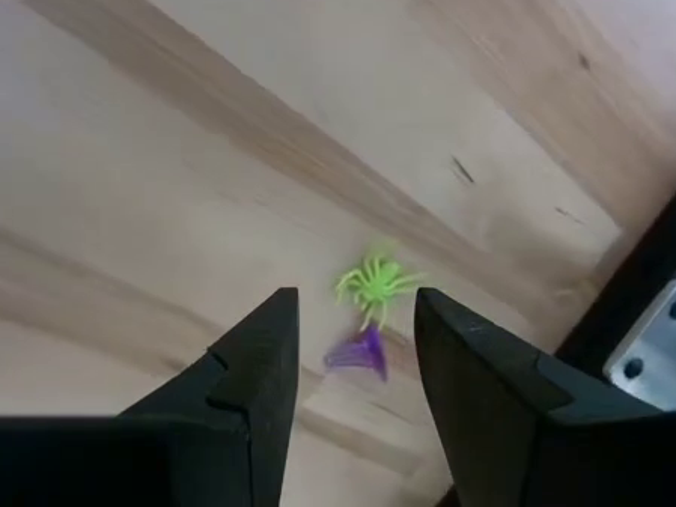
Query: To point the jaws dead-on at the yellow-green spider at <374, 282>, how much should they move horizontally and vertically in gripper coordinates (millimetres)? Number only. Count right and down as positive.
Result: (8, 22)
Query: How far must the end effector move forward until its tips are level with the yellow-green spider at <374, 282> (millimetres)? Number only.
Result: 62
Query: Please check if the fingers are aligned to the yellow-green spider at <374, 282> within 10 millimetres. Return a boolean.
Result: False
